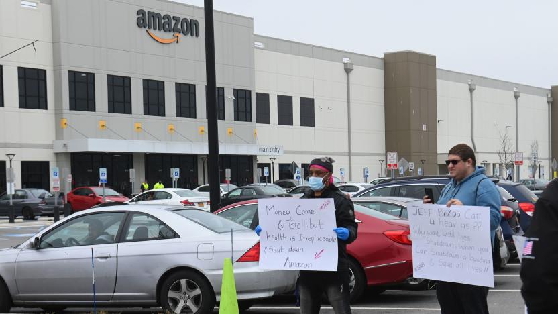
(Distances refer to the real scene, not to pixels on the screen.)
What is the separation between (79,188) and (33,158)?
7.82m

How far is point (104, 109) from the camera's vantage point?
49500mm

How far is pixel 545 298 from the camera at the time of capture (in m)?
2.89

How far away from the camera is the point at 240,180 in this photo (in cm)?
5947

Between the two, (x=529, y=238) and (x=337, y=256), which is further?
(x=337, y=256)

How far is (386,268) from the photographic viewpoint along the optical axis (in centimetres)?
1006

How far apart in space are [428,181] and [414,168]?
58.9 meters

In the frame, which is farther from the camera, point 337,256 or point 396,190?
point 396,190

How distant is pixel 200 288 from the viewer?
8.75 meters

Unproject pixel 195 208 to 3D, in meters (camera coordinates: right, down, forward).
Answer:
(-1.10, 0.68, 9.98)

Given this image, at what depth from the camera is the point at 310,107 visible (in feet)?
218

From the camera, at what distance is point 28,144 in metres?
45.7

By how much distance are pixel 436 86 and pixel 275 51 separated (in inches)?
841

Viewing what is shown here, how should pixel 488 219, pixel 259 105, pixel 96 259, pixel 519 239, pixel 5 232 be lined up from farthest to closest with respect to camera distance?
1. pixel 259 105
2. pixel 5 232
3. pixel 96 259
4. pixel 488 219
5. pixel 519 239

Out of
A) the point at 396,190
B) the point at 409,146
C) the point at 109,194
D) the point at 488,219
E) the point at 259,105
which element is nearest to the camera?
the point at 488,219

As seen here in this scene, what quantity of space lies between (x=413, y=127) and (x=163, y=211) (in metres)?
65.2

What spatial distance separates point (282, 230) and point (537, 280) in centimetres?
395

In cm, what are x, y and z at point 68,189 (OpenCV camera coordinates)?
(-1230, 190, 4453)

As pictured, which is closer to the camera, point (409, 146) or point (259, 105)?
point (259, 105)

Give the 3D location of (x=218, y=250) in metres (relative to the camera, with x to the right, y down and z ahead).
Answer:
(-0.70, 1.08, 8.81)

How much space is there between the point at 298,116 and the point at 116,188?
66.1ft

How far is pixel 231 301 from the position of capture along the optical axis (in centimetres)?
745

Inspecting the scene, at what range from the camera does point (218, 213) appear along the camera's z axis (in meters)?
11.9
